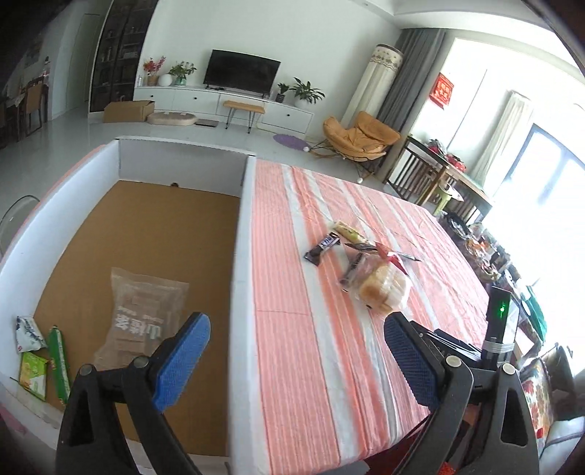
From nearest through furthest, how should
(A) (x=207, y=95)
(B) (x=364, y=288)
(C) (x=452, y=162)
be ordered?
(B) (x=364, y=288)
(A) (x=207, y=95)
(C) (x=452, y=162)

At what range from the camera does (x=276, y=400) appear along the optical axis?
8.19 inches

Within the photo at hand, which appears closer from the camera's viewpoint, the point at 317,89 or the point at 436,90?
the point at 436,90

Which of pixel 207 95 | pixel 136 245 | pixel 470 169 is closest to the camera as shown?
pixel 136 245

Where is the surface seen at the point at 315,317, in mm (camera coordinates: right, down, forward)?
(28, 94, 307)

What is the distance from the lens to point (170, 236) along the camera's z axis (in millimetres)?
307

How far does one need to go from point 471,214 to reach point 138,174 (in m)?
3.678

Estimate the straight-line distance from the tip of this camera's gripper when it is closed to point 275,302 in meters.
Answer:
0.179

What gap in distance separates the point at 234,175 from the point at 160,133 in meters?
2.107

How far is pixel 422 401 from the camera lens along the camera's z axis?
0.208ft

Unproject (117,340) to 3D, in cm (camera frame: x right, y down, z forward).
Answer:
(-18.5, 9.3, 16.4)

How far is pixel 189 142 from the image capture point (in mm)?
360

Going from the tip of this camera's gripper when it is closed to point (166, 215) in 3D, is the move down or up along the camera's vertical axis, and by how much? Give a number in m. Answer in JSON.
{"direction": "up", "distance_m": 0.094}

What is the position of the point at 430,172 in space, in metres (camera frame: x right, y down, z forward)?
(1.412, -0.821, 1.955)

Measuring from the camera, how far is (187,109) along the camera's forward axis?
83.93 inches

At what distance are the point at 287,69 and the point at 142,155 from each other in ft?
9.110

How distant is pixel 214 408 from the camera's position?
174 mm

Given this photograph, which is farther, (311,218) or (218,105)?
(218,105)

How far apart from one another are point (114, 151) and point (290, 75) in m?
2.816

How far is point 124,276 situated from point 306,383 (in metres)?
0.257

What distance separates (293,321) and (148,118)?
9.310 ft

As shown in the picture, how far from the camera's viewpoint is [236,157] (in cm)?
39.2

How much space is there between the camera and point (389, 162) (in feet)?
8.190

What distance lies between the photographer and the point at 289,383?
0.744 ft

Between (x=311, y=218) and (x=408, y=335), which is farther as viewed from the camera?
(x=311, y=218)

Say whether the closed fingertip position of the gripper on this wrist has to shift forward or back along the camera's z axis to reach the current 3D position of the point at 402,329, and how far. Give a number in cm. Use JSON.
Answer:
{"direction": "back", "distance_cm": 4.1}

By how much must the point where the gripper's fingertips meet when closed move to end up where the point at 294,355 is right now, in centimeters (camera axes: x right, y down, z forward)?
(-0.1, 9.4, 12.6)
